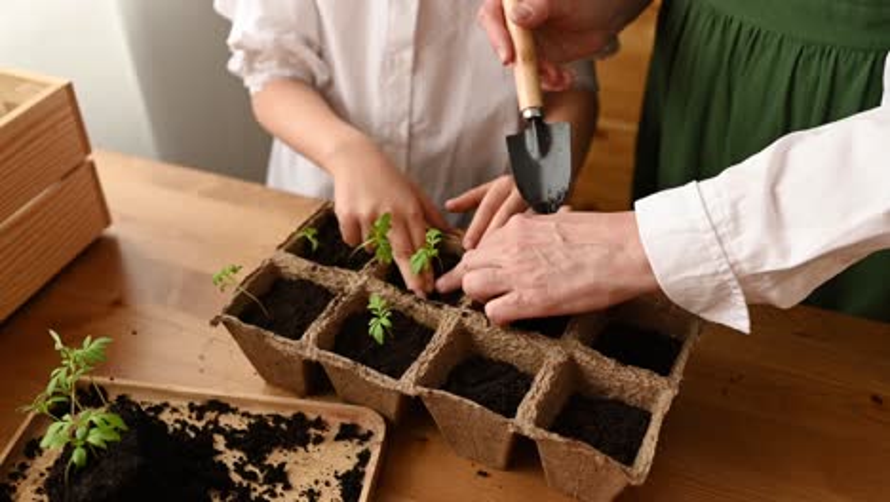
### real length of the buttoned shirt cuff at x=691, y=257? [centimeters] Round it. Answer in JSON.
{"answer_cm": 11}

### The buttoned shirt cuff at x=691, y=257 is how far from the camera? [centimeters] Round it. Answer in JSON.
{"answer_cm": 79}

